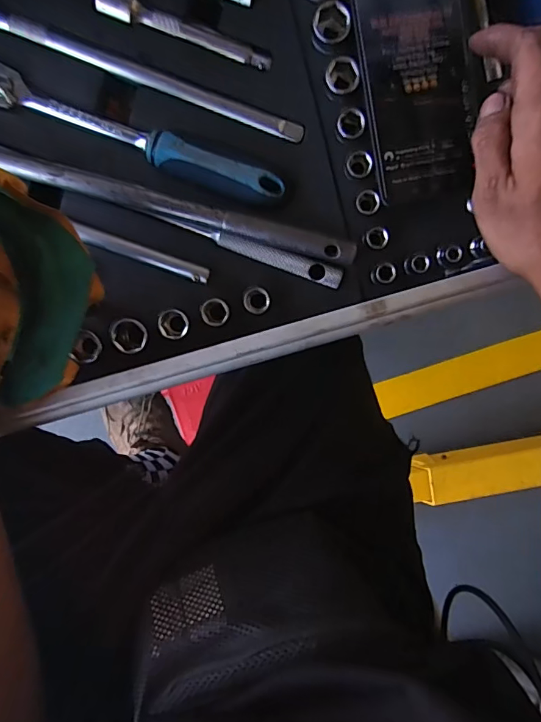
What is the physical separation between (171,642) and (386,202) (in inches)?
14.39

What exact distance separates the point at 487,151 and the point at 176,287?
22.6 cm

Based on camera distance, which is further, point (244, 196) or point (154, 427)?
point (154, 427)

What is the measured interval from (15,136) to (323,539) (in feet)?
1.25

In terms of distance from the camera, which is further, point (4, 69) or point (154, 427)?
point (154, 427)

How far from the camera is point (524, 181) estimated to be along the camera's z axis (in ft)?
0.90

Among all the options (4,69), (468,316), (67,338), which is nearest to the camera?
(67,338)

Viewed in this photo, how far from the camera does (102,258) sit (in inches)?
13.67

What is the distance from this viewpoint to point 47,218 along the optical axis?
293mm

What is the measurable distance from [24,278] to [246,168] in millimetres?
164

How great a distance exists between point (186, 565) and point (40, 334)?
218 millimetres

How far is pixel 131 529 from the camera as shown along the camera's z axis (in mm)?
414

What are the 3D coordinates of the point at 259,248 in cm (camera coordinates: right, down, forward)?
(-0.8, -8.2, 34.7)

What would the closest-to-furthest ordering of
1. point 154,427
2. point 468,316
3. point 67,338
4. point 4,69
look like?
point 67,338 < point 4,69 < point 154,427 < point 468,316

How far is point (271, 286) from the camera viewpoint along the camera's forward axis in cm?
35.2

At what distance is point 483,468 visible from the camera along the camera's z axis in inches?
43.04

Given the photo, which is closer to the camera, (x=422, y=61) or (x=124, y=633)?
(x=422, y=61)

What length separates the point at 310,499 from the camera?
15.82 inches

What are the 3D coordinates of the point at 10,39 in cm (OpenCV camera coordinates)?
(-18.1, -22.3, 34.2)

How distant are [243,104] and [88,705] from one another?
1.553 ft

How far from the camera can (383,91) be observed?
1.083 feet

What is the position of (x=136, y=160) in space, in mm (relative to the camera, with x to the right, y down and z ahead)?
(-97, -145, 350)

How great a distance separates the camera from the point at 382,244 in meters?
0.34
